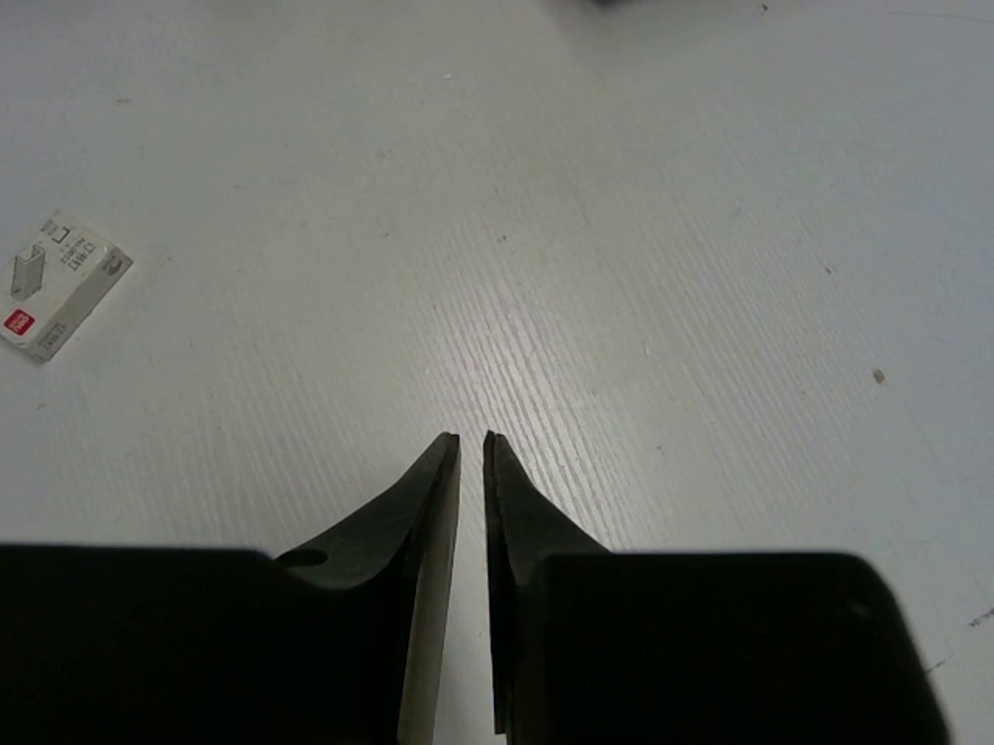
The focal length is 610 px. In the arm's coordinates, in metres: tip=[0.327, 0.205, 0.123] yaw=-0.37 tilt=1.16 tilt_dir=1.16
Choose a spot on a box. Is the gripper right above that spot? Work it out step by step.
Box: pixel (56, 280)
Spot straight below the gripper: (454, 490)
Offset right in the image: about -0.164 m
Offset up in the image: about 0.079 m
Image right, in the arm's axes = (cos(yaw), sin(yaw)) = (cos(-0.37), sin(-0.37)) = (0.932, -0.362)
Image up, in the arm's axes = (-sin(yaw), cos(yaw)) = (0.362, 0.932)
Move = offset right * image right + offset up * image up = -0.164 * (0.932, -0.362) + 0.079 * (0.362, 0.932) = (-0.124, 0.133) m
Target = tip + move = (0.327, 0.205) + (-0.124, 0.133) = (0.203, 0.338) m
Distance to move = sqrt((-0.124)^2 + 0.133^2) = 0.182 m
Lined up (within 0.02 m)? 0.182 >= 0.02, so no
